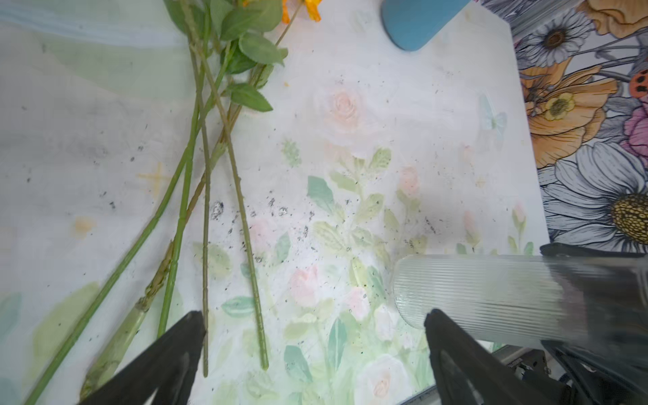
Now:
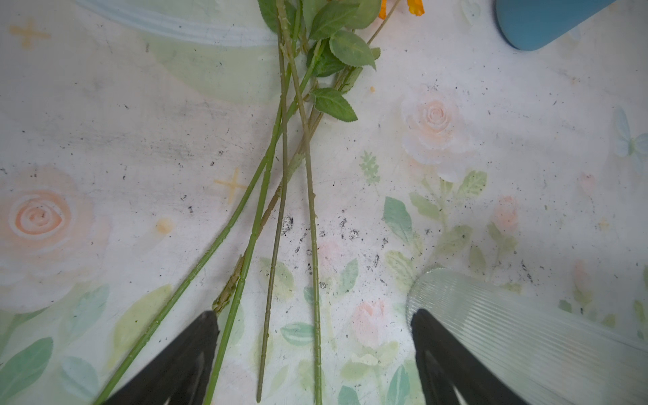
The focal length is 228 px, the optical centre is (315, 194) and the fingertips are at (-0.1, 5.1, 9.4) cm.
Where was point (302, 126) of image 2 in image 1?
[221, 119]
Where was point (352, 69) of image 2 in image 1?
[263, 66]
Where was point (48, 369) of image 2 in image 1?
out of view
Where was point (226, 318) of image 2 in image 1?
[162, 302]
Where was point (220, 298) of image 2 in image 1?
[153, 282]
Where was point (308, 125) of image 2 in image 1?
[228, 117]
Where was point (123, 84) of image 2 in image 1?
[17, 85]
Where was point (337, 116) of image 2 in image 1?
[254, 107]
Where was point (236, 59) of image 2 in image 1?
[148, 59]
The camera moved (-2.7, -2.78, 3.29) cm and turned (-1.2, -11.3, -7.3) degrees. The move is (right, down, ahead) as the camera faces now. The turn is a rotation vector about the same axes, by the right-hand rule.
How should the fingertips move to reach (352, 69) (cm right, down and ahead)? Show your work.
Match in image 1: (263, 66)
Lens distortion: small
With the camera's turn undone = (263, 66) rotated by (1.2, 11.3, 7.3) degrees = (325, 59)
Shift in x = 325 - 352 = -27 px
Pixels from centre = 325 - 315 = 10 px
Depth = (focal length * move right - pixels from centre * move ahead) / shift = (228 * (-2.7) - 10 * 3.29) / (-27) = (-615.6 - 32.9) / (-27) = -648.5 / (-27) = 24.0 cm
Right of the camera ~ 3.8 cm
Down from the camera ~ -12.4 cm
Offset = (right, down, depth) - fingertips = (3.8, -12.4, 24.0) - (-0.1, 5.1, 9.4) = (3.9, -17.5, 14.6) cm
Between the fingers? no
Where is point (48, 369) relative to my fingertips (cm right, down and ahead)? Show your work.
Match in image 1: out of view, so can't triangulate
Depth ~ 16.4 cm
Right of the camera ~ -19.3 cm
Down from the camera ~ 11.8 cm
Offset = (right, down, depth) - fingertips = (-19.3, 11.8, 16.4) - (-0.1, 5.1, 9.4) = (-19.2, 6.7, 7.0) cm
Between the fingers? no
